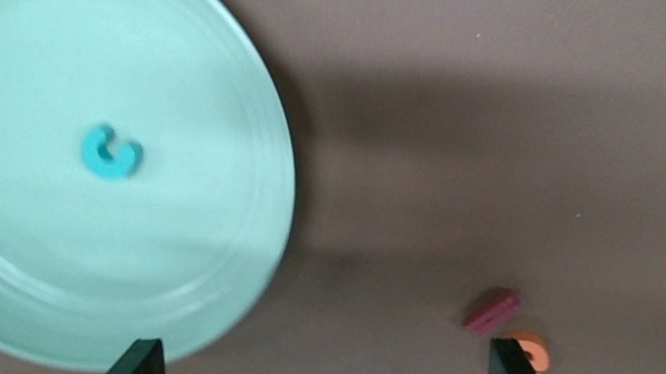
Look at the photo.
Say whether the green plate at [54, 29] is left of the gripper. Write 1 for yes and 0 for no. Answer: 1
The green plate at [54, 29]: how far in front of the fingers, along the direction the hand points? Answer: 7.5 centimeters
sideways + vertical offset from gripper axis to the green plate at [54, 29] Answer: left: 12.0 centimeters, up: 10.4 centimeters
